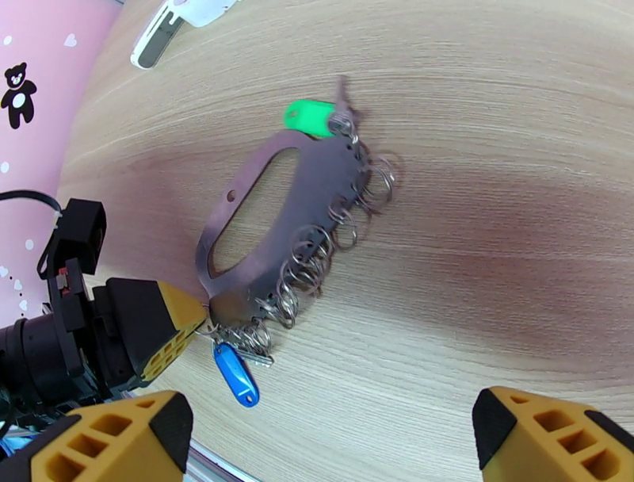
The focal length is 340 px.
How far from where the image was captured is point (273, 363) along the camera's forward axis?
0.643 ft

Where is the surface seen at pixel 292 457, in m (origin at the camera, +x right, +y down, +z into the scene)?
(-0.024, 0.137, 0.186)

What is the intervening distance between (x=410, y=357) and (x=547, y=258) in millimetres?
85

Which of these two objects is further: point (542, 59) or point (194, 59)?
point (194, 59)

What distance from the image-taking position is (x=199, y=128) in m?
0.25

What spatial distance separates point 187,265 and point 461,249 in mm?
192

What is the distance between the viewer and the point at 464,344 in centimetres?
14.8

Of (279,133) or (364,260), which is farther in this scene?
(279,133)

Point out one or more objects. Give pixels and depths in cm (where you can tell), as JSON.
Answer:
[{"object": "green key", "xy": [310, 118], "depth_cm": 19.2}, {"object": "keyring", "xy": [317, 190]}]

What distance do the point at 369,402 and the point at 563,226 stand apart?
0.14m

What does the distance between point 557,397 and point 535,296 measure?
0.182 feet

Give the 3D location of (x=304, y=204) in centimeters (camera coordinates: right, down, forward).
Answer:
(-1.4, -2.6, 19.2)

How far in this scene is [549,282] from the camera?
0.429 feet

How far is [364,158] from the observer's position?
0.18m

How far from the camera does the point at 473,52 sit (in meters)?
0.15

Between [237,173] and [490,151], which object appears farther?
[237,173]

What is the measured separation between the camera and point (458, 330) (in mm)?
150

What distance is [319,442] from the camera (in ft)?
0.59
